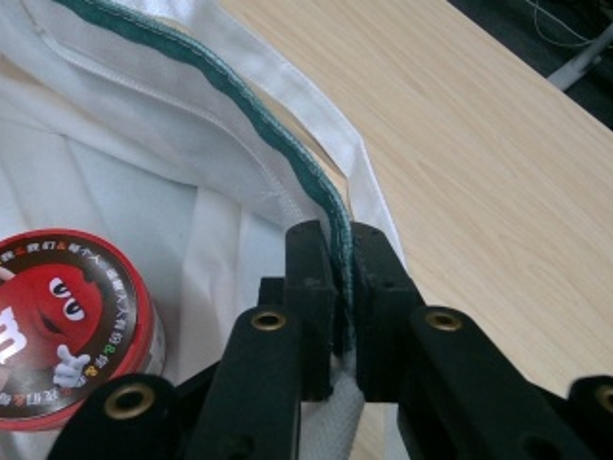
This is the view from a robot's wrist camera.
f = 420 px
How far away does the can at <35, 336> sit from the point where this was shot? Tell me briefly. Close to 12.5 cm.
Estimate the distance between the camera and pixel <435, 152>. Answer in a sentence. That's 30.0 cm.
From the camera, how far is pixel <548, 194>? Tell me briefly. Estimated at 30.7 cm.
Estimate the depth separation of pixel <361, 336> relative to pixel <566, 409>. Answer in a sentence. Pixel <361, 336> sits 2.1 cm further back.
